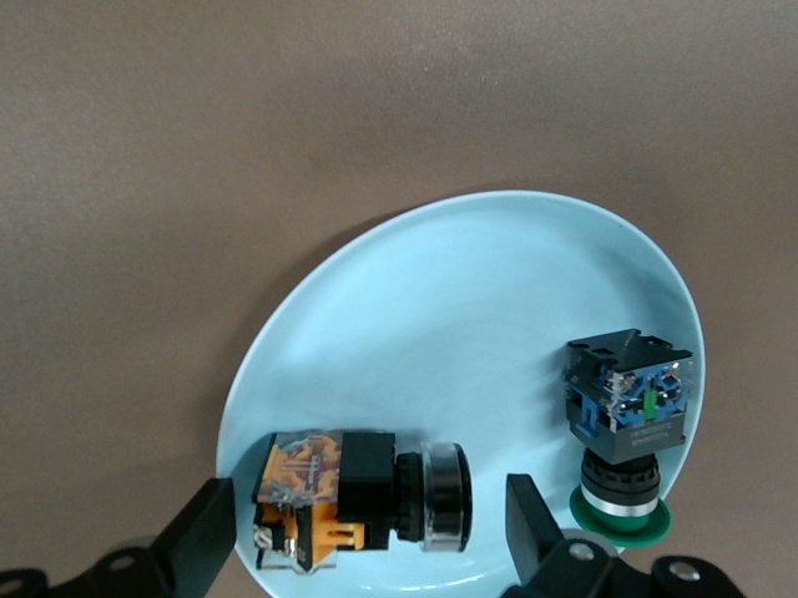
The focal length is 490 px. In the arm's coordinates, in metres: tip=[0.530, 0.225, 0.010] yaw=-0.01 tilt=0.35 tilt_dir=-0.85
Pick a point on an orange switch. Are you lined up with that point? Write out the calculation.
Orange switch: pixel (327, 496)
Where the gripper would land: (372, 486)
Gap right in the picture: about -0.016 m
Gap up in the picture: about 0.012 m, after correcting for the viewing angle (in raw pixels, the point is below the landing spot)
Picture right, in the arm's axes = (cos(yaw), sin(yaw)) = (cos(-0.01), sin(-0.01)) = (1.000, -0.010)
Picture up, in the arm's axes = (-sin(yaw), cos(yaw)) = (0.010, 1.000)
Move = gap right * picture right + gap up * picture up = -0.016 * (1.000, -0.010) + 0.012 * (0.010, 1.000) = (-0.016, 0.012) m
Target = tip + move = (0.530, 0.225) + (-0.016, 0.012) = (0.514, 0.237) m
Length of the move = sqrt((-0.016)^2 + 0.012^2) = 0.02000 m
Lined up (within 0.02 m)? 0.02000 >= 0.02, so no
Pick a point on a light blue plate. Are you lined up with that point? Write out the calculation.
Light blue plate: pixel (463, 312)
Where the gripper would land: (372, 486)
Gap right in the picture: about 0.038 m
Gap up in the picture: about 0.052 m
Picture right, in the arm's axes = (cos(yaw), sin(yaw)) = (cos(-0.01), sin(-0.01)) = (1.000, -0.010)
Picture up, in the arm's axes = (-sin(yaw), cos(yaw)) = (0.010, 1.000)
Move = gap right * picture right + gap up * picture up = 0.038 * (1.000, -0.010) + 0.052 * (0.010, 1.000) = (0.039, 0.052) m
Target = tip + move = (0.530, 0.225) + (0.039, 0.052) = (0.569, 0.277) m
Length of the move = sqrt(0.039^2 + 0.052^2) = 0.065 m
Lined up (within 0.02 m)? 0.065 >= 0.02, so no
